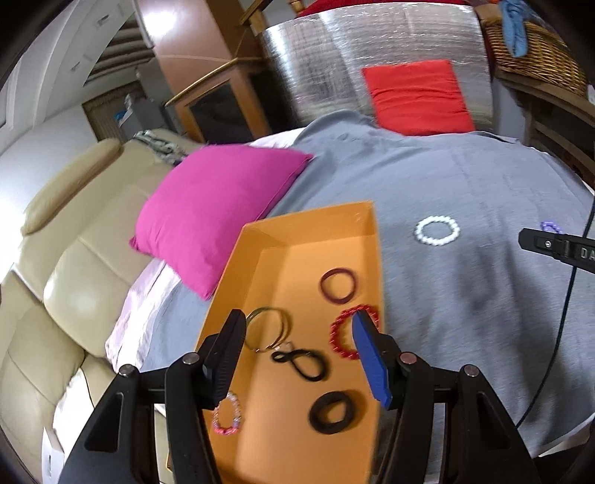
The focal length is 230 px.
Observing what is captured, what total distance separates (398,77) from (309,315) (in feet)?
3.139

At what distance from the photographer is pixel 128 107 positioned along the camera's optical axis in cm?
264.9

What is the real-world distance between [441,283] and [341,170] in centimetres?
38.4

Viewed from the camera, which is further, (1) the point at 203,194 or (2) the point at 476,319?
(1) the point at 203,194

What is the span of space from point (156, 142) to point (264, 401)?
3.336ft

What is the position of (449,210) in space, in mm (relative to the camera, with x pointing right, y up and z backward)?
(251, 73, -310)

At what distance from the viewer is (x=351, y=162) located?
540 millimetres

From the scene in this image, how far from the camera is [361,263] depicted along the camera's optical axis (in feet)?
0.973

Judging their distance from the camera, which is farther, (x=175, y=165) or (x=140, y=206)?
(x=175, y=165)

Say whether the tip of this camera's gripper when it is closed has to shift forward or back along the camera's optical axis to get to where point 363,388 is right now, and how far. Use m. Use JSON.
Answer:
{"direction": "forward", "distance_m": 0.062}

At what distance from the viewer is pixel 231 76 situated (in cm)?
69.7

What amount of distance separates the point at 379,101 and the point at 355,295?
0.833 metres

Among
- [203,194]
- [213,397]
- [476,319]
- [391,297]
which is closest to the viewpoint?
[213,397]

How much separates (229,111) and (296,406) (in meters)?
1.063

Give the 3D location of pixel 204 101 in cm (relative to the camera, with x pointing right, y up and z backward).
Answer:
(-42.2, 70.5, -80.8)

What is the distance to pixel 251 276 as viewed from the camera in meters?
0.351

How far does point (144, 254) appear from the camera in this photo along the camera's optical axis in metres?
0.525

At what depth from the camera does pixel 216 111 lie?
2.783ft

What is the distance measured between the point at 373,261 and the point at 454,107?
0.800 m

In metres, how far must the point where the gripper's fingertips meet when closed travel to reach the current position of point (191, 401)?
0.084

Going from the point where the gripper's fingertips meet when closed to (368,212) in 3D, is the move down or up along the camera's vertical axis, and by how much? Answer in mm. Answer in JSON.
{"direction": "up", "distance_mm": 92}

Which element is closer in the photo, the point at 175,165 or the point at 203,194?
the point at 203,194

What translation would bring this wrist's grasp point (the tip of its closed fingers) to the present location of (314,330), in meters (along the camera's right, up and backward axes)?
(0.020, -0.052, -0.124)

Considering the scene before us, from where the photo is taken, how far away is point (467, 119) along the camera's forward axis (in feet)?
1.853

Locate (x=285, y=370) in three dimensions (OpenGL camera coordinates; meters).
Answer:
(-0.012, -0.128, -0.232)

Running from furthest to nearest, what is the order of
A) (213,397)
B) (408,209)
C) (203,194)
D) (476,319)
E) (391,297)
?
(203,194)
(408,209)
(391,297)
(476,319)
(213,397)

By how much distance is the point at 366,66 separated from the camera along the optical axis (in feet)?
2.313
